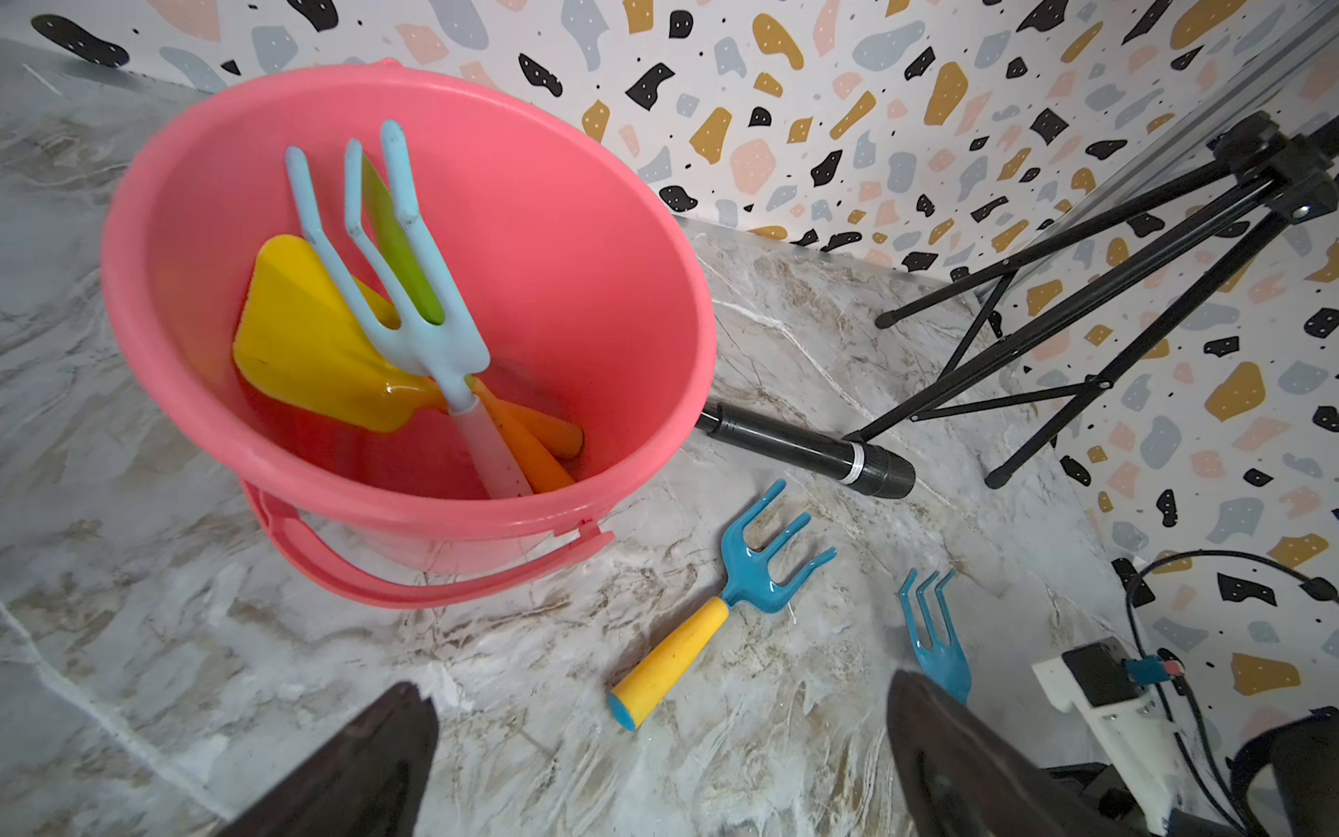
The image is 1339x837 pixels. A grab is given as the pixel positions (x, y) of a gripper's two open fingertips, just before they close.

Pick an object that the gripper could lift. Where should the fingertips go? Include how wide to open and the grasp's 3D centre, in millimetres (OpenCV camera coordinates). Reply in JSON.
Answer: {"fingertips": [[725, 513], [798, 608]], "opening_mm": 90, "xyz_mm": [81, 95, 383]}

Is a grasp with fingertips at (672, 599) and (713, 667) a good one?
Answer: Yes

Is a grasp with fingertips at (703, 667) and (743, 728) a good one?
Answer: No

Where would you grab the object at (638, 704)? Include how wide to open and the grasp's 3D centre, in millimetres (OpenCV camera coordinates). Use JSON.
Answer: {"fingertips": [[649, 626], [688, 687]], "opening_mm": 45, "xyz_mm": [5, 141, 320]}

